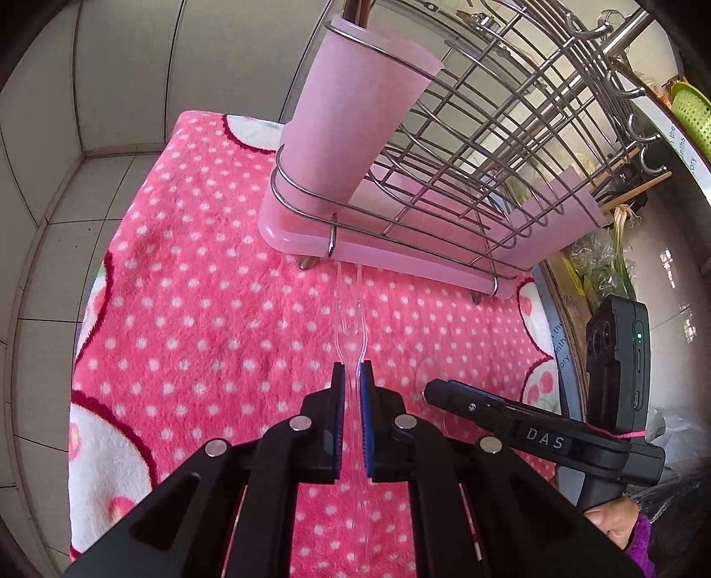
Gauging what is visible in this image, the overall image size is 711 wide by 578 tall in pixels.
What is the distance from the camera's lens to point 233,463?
66 mm

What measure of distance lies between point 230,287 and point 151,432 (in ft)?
0.36

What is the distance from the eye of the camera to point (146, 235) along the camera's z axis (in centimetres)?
15.4

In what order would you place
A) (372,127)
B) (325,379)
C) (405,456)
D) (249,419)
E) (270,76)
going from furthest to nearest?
(270,76)
(325,379)
(249,419)
(372,127)
(405,456)

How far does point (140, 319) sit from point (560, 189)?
33.4cm

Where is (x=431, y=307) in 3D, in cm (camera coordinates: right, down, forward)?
(7.2, 0.5, 24.9)

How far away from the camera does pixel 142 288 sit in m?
0.14

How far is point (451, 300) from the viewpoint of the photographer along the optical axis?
0.27 metres

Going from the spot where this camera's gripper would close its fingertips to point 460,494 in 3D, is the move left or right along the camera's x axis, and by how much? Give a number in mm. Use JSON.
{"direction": "right", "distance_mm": 26}

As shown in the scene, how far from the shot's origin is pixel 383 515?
0.490 ft

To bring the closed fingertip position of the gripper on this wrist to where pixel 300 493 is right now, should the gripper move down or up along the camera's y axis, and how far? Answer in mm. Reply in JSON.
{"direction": "down", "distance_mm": 84}

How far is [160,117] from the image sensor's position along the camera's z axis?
56.8 centimetres

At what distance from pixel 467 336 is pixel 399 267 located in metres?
0.11

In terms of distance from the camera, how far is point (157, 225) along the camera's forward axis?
0.16m

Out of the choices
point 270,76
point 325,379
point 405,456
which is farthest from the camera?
point 270,76

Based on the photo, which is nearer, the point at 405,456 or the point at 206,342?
the point at 405,456

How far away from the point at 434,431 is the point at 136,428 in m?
0.16

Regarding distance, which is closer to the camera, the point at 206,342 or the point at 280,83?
the point at 206,342

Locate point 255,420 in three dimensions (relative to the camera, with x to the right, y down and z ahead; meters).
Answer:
(-0.059, 0.072, 0.148)

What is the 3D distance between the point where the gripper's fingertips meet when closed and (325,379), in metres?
0.05

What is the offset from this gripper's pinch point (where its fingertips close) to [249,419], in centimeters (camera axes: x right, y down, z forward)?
(-6.2, 3.6, 1.6)

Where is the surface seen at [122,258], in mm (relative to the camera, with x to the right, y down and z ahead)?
(-159, -29, 138)

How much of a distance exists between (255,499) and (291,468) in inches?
0.62

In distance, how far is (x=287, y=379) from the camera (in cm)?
16.8

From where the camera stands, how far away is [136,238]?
14.8 cm

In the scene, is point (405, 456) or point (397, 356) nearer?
point (405, 456)

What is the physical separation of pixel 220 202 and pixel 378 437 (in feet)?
0.67
